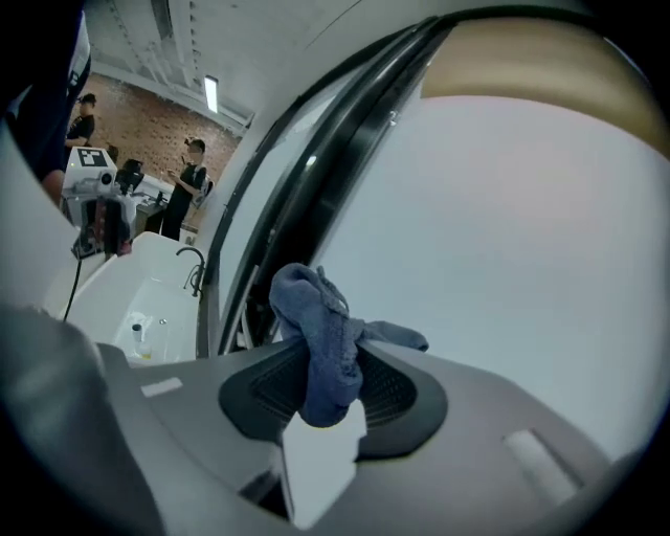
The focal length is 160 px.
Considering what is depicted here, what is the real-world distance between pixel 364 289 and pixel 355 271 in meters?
0.027

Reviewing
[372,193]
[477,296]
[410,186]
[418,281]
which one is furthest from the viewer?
[372,193]

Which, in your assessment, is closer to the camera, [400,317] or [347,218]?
[400,317]

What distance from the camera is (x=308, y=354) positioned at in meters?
0.094

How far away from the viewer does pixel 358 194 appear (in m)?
0.223

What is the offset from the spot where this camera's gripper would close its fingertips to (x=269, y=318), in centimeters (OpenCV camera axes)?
(-11.5, 4.7, 16.2)

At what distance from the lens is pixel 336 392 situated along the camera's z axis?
80mm

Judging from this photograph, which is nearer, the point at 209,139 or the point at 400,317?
the point at 400,317

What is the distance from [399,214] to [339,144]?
0.203 metres

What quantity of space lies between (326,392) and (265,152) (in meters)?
2.020

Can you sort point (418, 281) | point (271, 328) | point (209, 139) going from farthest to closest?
point (209, 139) → point (271, 328) → point (418, 281)

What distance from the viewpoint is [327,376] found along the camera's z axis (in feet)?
0.275

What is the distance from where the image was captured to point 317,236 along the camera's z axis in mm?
242

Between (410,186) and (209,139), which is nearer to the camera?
(410,186)

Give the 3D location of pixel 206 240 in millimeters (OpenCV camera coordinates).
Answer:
(-1982, -371, 2015)

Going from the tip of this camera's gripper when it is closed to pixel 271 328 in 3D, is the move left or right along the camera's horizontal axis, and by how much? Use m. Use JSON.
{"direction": "left", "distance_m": 0.110}

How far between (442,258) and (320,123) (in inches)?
14.09

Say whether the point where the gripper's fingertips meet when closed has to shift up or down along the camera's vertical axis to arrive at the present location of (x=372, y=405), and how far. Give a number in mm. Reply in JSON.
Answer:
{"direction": "down", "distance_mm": 39}

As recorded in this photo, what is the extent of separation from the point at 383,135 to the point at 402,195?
0.465 feet

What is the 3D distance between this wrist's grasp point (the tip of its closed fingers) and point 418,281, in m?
0.098

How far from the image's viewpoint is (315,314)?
3.83 inches

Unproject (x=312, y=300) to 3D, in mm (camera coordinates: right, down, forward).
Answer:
(-15, 24, 100)

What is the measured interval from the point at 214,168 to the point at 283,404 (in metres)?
4.253

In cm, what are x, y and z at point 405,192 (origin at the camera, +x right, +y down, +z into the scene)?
(8.4, -8.7, 17.1)

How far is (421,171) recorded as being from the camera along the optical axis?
0.532 feet

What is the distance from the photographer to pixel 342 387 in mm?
80

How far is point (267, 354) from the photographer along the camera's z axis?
73 millimetres
